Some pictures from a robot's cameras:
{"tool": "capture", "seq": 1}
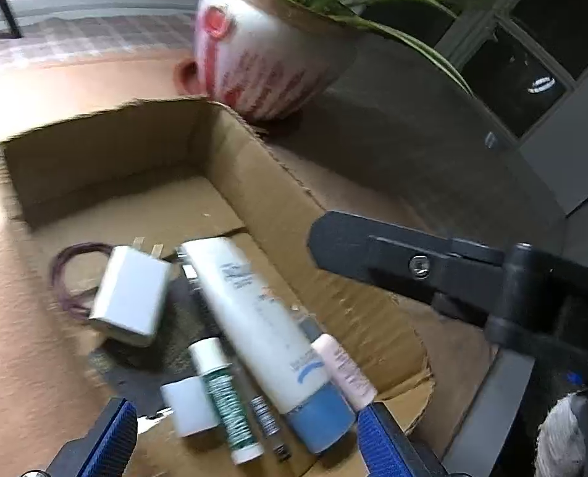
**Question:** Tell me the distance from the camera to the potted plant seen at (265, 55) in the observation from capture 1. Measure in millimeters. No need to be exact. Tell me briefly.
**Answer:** Somewhere near 301mm.

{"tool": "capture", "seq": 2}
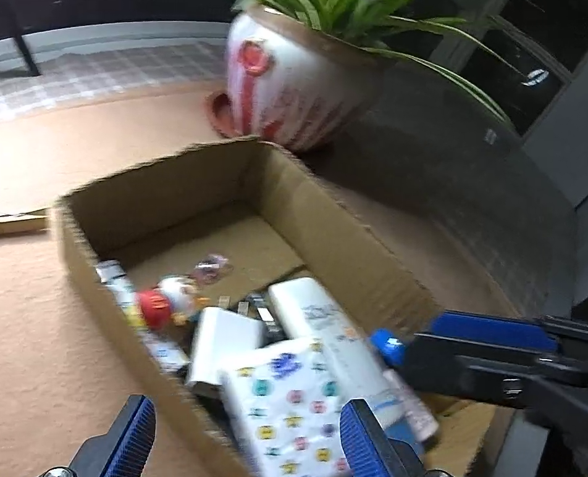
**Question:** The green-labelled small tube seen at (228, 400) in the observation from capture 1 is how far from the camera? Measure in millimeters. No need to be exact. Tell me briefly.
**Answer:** Looks like 186mm.

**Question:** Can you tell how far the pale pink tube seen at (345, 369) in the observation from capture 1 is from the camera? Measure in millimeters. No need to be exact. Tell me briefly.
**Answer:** Somewhere near 227mm.

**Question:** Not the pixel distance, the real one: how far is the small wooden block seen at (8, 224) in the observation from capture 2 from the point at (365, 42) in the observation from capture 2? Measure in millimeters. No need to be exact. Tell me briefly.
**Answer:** Around 341mm.

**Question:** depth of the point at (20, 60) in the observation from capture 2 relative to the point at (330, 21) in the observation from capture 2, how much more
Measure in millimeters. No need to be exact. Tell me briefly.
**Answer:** It's 64mm farther away.

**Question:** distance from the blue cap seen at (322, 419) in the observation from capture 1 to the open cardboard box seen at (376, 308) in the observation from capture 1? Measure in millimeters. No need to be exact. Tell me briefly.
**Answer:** Estimated: 84mm.

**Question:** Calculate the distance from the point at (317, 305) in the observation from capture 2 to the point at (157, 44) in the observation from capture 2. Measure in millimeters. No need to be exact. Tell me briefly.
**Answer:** They're about 502mm apart.

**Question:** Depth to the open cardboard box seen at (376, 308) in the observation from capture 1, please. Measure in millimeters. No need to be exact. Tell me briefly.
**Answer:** That's 243mm.

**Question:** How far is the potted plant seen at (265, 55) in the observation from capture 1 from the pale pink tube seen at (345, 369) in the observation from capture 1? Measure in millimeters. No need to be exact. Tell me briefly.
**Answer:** roughly 257mm

